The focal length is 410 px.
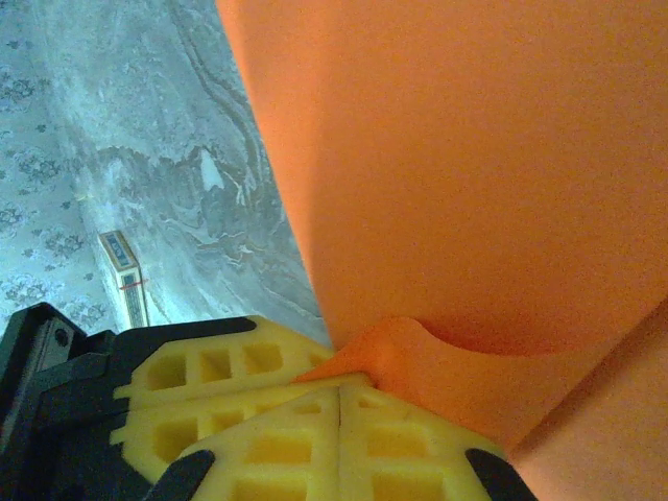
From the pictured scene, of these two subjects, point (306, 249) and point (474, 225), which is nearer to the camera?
point (474, 225)

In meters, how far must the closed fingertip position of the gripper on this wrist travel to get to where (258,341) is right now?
0.034

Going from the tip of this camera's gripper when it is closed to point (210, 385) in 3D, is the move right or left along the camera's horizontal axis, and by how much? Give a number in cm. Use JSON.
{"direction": "left", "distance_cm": 3.3}

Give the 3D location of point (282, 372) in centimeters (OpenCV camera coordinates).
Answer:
(-1.4, 3.2, 10.9)

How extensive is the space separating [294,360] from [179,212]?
0.141 m

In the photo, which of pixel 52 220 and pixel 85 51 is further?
pixel 52 220

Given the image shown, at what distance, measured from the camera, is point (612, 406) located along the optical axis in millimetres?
68

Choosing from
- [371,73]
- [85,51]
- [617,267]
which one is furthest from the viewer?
[85,51]

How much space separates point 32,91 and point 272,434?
0.705 meters

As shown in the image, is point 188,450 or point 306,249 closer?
point 188,450

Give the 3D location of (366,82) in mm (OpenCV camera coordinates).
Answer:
(7, -38, 92)

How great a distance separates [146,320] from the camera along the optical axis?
15.29 inches

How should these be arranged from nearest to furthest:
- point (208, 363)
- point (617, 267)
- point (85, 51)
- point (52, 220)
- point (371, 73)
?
point (617, 267) < point (371, 73) < point (208, 363) < point (85, 51) < point (52, 220)

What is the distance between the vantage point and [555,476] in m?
0.081

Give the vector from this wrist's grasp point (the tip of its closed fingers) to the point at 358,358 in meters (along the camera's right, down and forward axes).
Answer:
(0.005, -0.007, 0.015)

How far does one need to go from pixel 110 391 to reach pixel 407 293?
0.255 feet

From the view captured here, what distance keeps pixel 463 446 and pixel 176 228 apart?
207 mm

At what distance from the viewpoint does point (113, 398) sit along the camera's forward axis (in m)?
0.099

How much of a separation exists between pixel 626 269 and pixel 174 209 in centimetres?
21.5

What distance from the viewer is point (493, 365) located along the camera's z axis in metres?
0.081

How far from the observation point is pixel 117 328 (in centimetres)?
66.0

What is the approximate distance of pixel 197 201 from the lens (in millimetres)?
195

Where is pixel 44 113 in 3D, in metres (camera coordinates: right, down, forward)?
(-0.421, -0.199, 0.584)

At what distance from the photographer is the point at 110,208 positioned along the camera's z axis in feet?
1.268

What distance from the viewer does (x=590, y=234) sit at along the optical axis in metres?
0.063

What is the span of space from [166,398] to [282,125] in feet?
0.265

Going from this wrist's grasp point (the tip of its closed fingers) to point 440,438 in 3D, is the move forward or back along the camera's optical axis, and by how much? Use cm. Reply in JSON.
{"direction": "back", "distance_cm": 2.7}
